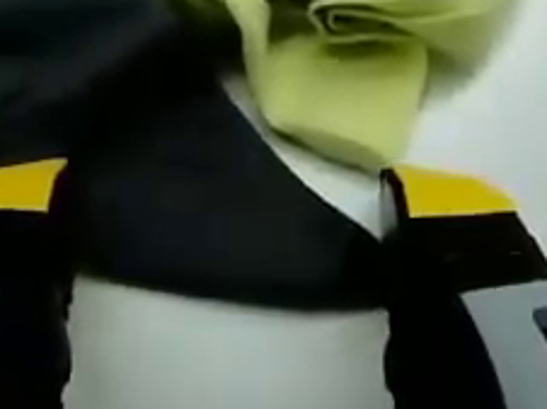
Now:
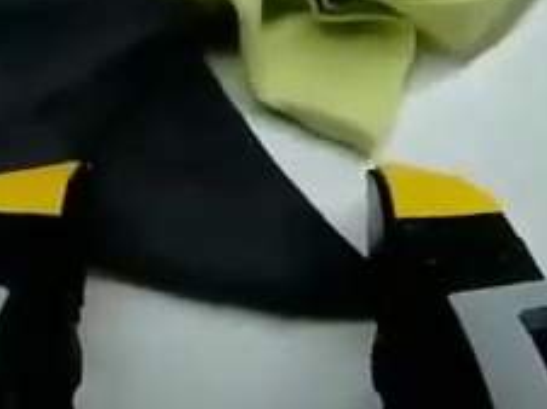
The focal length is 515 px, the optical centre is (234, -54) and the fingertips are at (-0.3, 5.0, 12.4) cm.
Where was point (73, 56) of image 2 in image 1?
[72, 78]
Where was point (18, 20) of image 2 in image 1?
[15, 43]
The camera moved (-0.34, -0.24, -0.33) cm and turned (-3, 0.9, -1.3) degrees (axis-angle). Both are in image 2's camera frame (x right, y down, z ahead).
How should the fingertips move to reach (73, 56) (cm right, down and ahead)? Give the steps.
Match in image 1: (72, 78)
Lens distortion: too large to triangulate
Estimated depth: about 13.5 cm
Right of the camera: about -4.4 cm
Down from the camera: about 3.0 cm
From the fingertips = (right, down, depth) - fingertips = (-4.4, 3.0, 13.5) - (-0.3, 5.0, 12.4) = (-4.1, -2.0, 1.1) cm
If I closed now, would that point be between the fingertips? no
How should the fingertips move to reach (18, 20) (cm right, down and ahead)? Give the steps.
Match in image 1: (15, 43)
Lens distortion: too large to triangulate
Estimated depth: about 14.1 cm
Right of the camera: about -6.3 cm
Down from the camera: about 2.2 cm
From the fingertips = (right, down, depth) - fingertips = (-6.3, 2.2, 14.1) - (-0.3, 5.0, 12.4) = (-6.0, -2.8, 1.7) cm
If I closed now, would that point be between the fingertips? no
